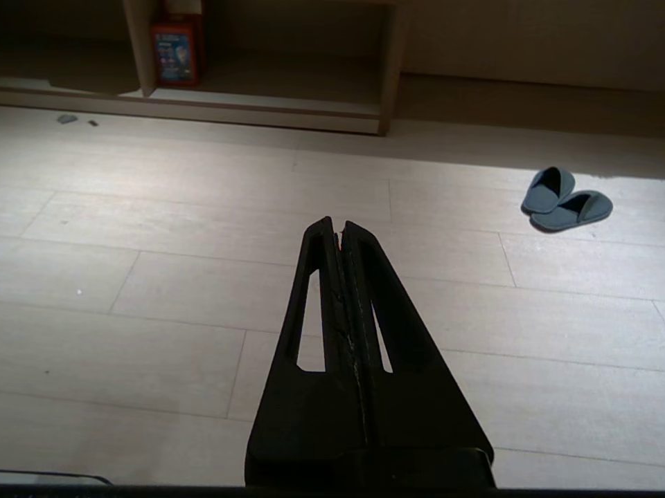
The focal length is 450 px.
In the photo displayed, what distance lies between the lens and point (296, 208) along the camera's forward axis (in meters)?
1.220

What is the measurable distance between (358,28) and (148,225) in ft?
3.810

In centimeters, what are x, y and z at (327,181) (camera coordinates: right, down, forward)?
(-1.5, -19.8, 132.1)

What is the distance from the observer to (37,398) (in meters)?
0.774

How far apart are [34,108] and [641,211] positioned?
1962 millimetres

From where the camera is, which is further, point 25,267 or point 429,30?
point 429,30

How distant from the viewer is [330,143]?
1.470 m

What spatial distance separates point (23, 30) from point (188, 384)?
5.935 ft

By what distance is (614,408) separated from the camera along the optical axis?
2.825 feet

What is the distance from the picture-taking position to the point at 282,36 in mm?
1780

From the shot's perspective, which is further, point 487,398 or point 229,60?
point 229,60

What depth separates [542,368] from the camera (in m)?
0.914

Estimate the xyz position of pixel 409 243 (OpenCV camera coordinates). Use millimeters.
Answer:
(194, -15, 1156)

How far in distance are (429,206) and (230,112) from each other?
73.2 centimetres

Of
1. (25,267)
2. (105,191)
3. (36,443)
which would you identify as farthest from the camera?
(105,191)

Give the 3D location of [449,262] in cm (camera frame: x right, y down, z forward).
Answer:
(28.6, 3.3, 111.6)

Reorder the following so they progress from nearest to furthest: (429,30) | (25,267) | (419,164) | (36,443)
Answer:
(36,443) < (25,267) < (419,164) < (429,30)

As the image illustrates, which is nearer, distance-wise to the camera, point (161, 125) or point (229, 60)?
point (161, 125)

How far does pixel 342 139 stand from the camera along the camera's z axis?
1.497 meters

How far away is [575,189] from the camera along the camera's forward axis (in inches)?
54.50

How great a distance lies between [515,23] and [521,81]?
0.247 meters

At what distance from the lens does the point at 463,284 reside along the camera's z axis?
106.4 centimetres

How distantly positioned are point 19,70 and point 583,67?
2.162 meters
